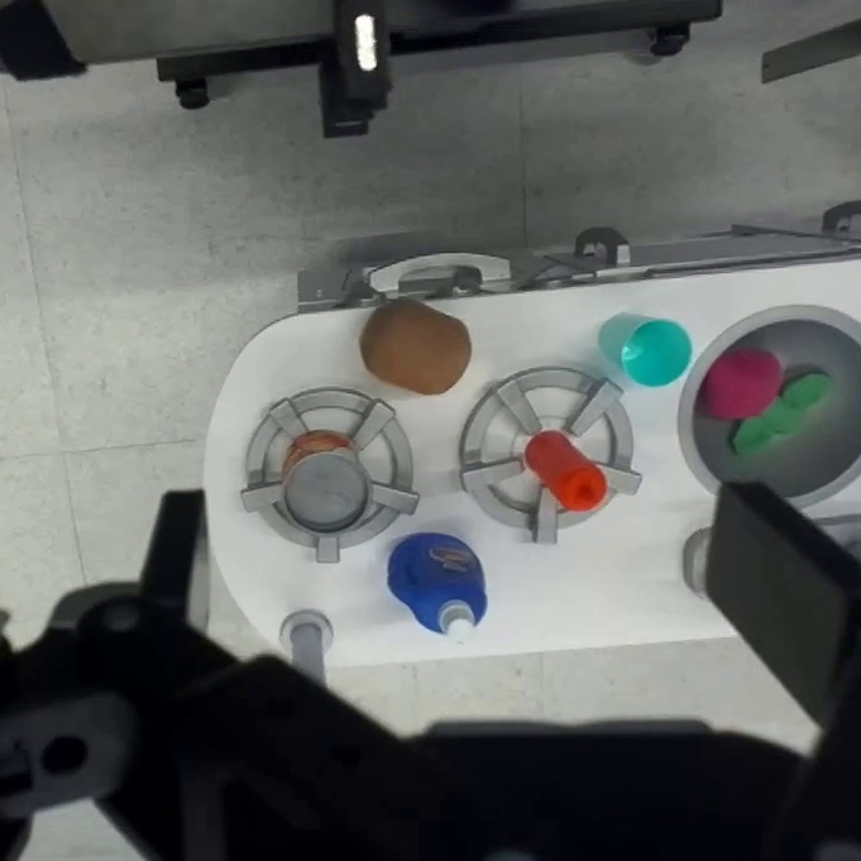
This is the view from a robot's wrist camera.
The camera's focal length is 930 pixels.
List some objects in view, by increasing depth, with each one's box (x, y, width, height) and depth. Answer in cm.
- red cylinder: [523, 430, 85, 82], 64.6 cm
- teal cup: [599, 314, 93, 73], 66.7 cm
- blue bottle: [388, 532, 99, 109], 69.3 cm
- pink object: [702, 349, 81, 72], 73.2 cm

